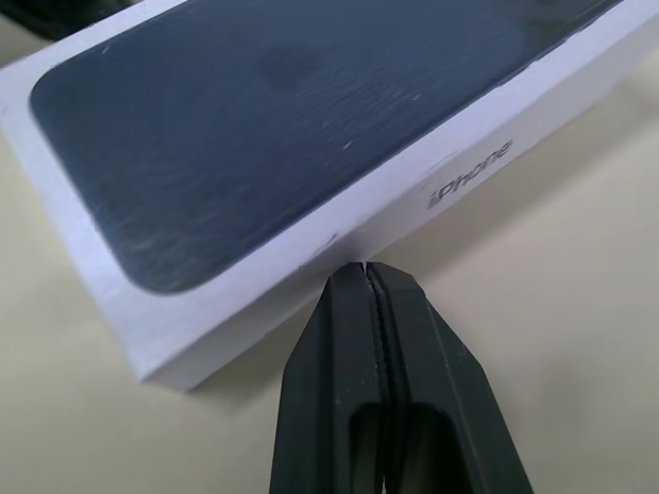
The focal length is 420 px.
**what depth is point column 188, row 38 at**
Roughly 107 mm.

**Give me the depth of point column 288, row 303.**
It's roughly 98 mm from the lens.

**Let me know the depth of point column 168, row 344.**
That's 78 mm.

